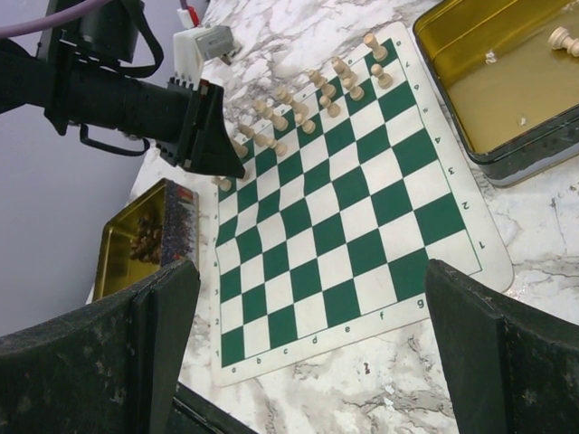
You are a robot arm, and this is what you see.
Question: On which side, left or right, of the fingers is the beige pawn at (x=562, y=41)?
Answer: Right.

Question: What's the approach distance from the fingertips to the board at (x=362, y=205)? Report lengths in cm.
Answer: ~18.1 cm.

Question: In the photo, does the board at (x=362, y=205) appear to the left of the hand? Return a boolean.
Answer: False

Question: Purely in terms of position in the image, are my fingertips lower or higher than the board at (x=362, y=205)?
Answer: Lower.

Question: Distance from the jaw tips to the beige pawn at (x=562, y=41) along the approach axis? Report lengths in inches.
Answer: ~9.0 in.

